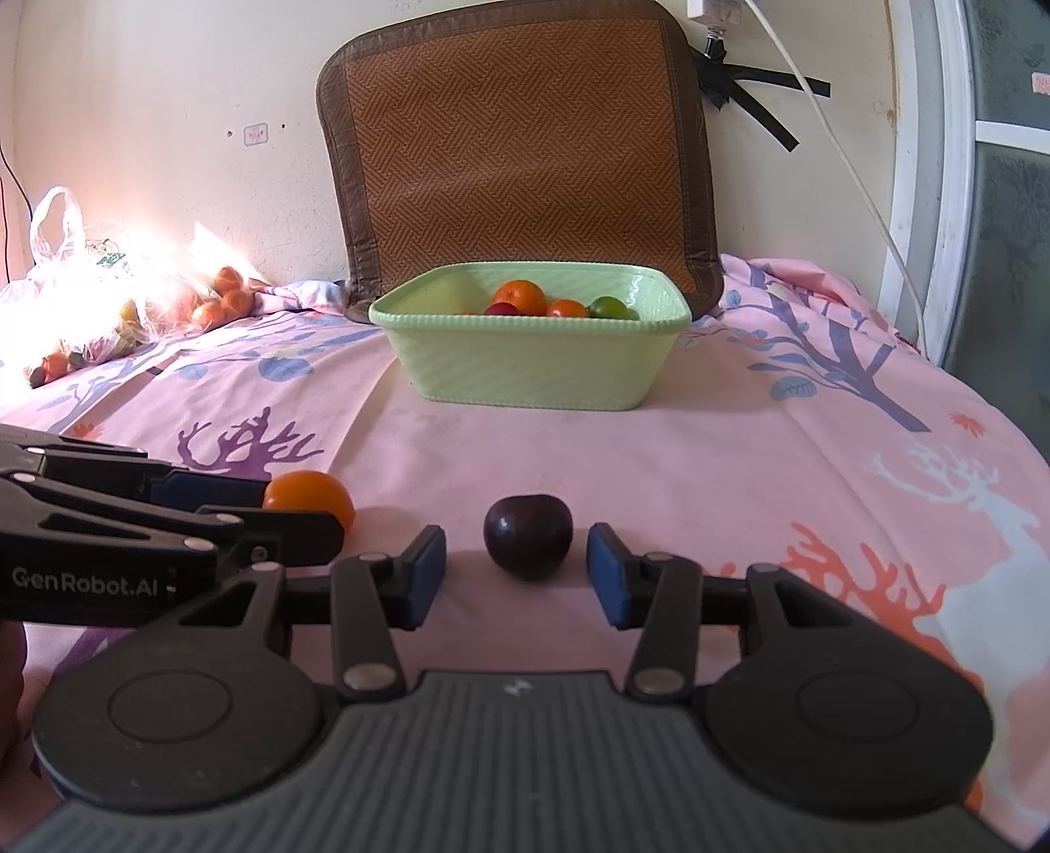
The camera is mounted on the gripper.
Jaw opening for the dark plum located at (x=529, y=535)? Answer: about 2.8 cm
